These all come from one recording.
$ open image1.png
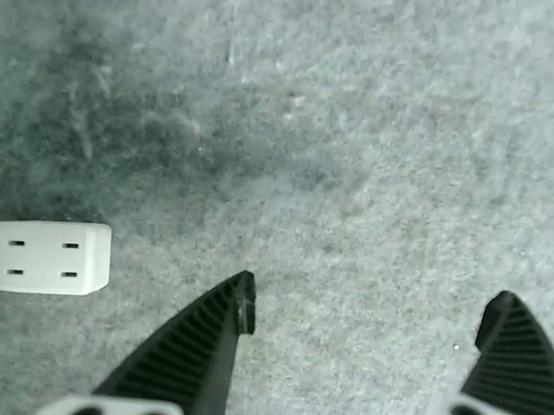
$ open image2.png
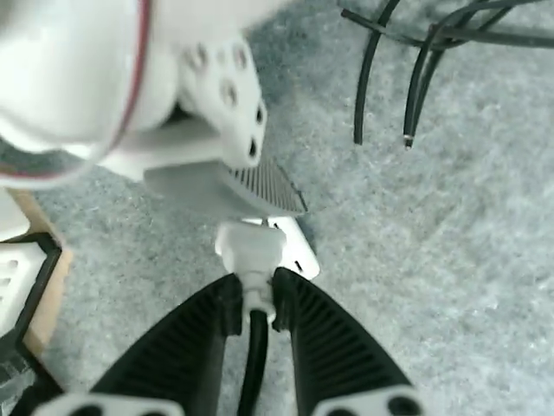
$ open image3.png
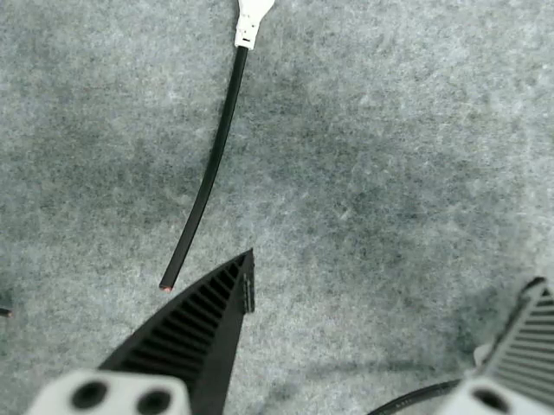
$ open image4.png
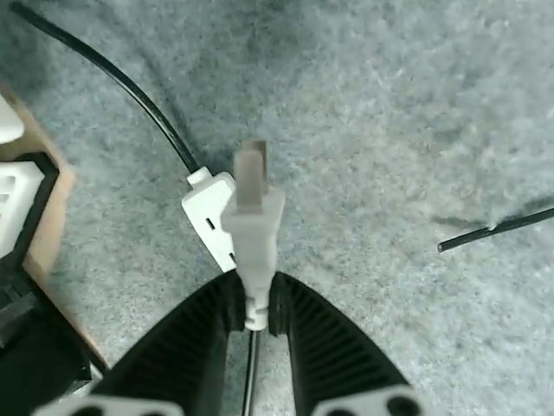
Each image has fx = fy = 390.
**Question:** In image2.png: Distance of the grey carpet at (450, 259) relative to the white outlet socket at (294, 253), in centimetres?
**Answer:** 8.8

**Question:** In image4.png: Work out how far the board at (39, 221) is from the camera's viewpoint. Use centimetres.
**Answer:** 21.0

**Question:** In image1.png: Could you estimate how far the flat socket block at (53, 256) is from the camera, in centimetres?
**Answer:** 15.8

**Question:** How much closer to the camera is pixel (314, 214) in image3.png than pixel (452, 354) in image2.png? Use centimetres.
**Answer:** 3.2

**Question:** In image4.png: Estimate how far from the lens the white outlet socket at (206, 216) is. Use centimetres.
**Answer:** 19.6

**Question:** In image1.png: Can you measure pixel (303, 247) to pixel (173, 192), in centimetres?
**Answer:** 6.4

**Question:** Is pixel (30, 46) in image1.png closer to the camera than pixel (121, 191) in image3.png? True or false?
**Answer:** true

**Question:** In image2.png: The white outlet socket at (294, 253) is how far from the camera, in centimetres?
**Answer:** 20.2

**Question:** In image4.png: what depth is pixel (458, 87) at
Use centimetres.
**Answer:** 20.6

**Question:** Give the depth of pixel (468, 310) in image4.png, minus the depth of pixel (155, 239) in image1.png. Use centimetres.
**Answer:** 5.6

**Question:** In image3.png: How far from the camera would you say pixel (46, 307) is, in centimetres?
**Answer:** 20.1

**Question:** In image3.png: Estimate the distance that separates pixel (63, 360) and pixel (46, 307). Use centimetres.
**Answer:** 2.9

